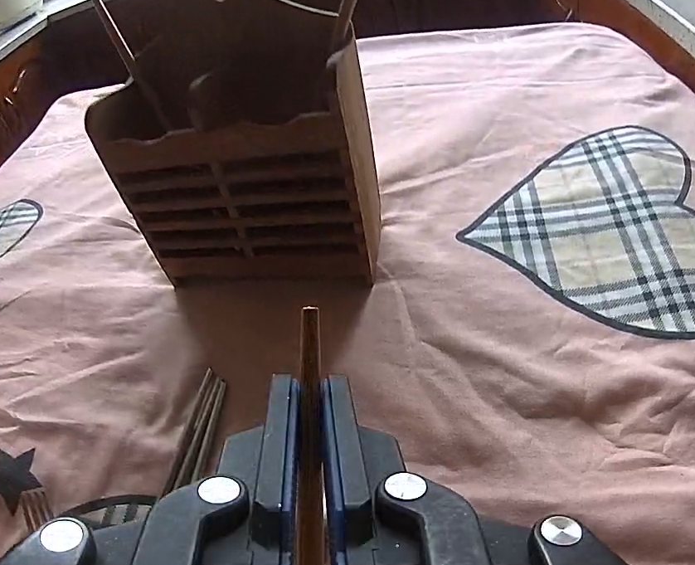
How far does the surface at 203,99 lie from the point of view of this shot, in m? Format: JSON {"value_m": 0.238}
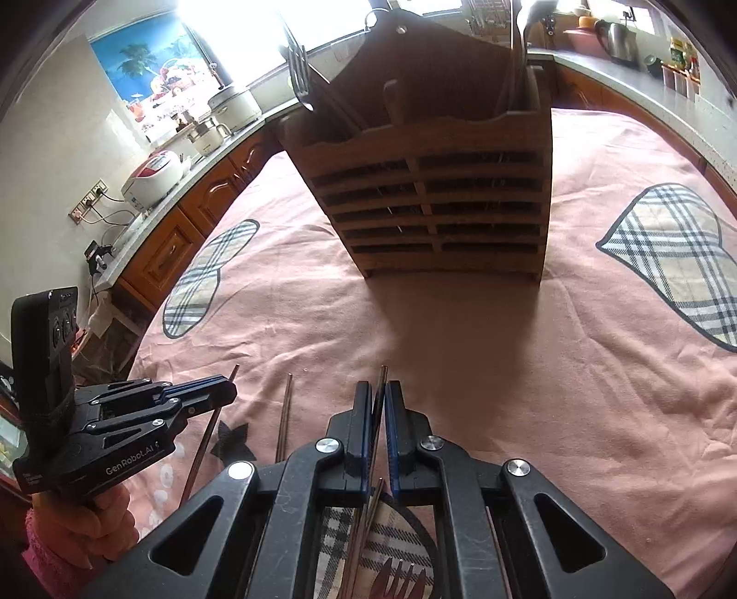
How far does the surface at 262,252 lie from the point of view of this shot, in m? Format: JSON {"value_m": 0.311}
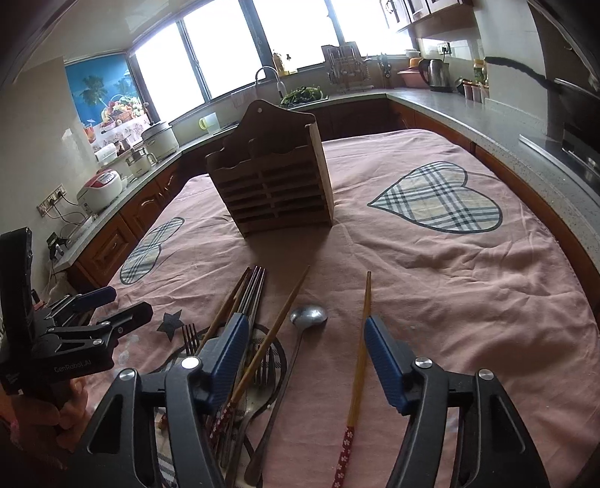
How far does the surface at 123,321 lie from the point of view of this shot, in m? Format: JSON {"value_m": 0.132}
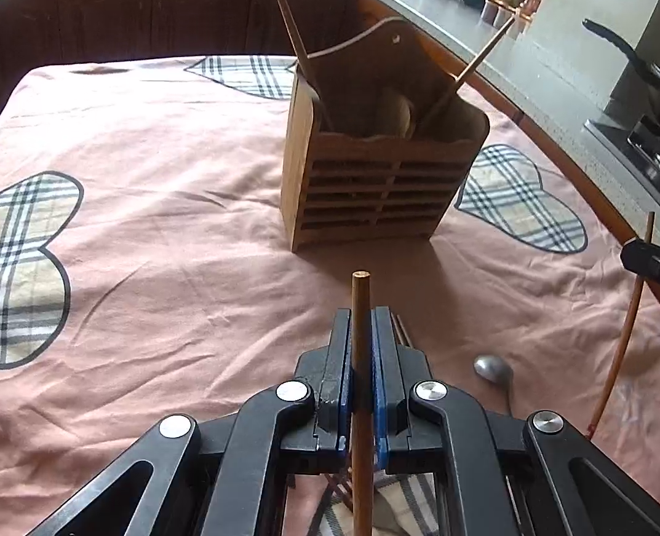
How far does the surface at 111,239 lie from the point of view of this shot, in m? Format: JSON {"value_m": 0.282}
